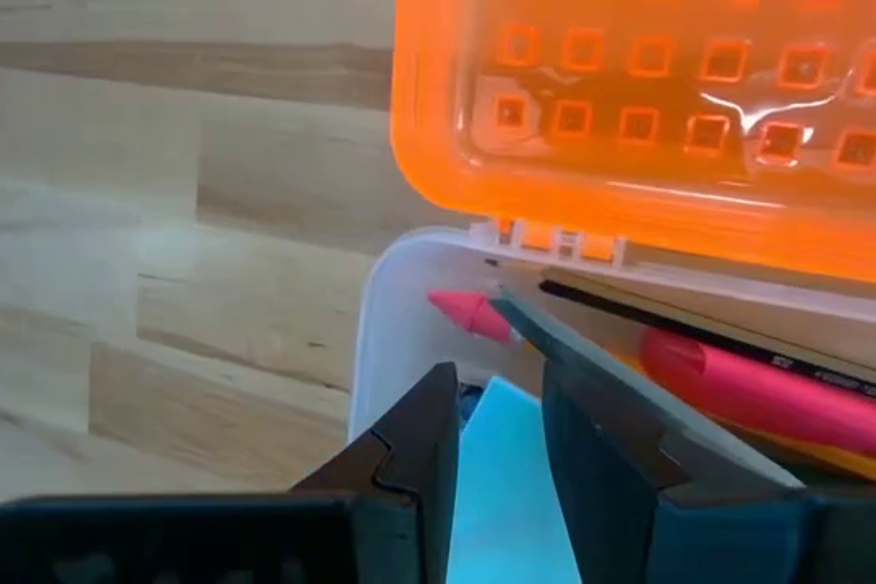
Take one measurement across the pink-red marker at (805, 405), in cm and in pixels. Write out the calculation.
Actual size ≈ 1.6 cm
Opposite edges: (795, 439), (813, 382)
Size in pixels = √((813 − 795)² + (439 − 382)²) = 60 px
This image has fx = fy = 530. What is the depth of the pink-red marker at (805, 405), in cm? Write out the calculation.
Depth = focal length × actual size / size in pixels = 530 × 1.6 / 60 = 14.1 cm
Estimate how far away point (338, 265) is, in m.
0.168
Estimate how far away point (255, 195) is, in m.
0.172
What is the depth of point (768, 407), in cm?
13.3
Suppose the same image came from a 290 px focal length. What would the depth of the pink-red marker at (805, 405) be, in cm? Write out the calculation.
Depth = focal length × actual size / size in pixels = 290 × 1.6 / 60 = 7.7 cm
